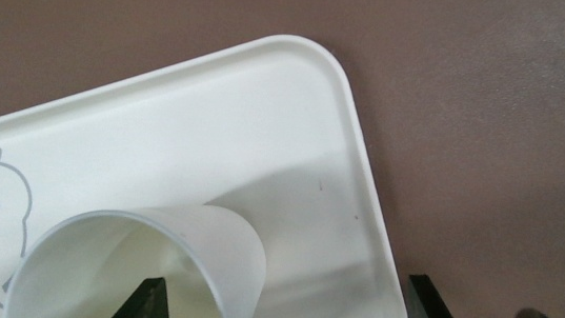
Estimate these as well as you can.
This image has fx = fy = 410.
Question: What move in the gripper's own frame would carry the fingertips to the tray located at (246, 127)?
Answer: Estimate: 0.02 meters to the left, 0.06 meters up and 0.05 meters forward.

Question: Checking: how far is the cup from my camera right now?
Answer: 0.16 meters.

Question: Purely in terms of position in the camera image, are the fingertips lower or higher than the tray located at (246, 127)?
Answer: The fingertips are lower in the camera image.

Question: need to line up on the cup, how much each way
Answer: Translate 0.08 meters to the left and 0.01 meters up.

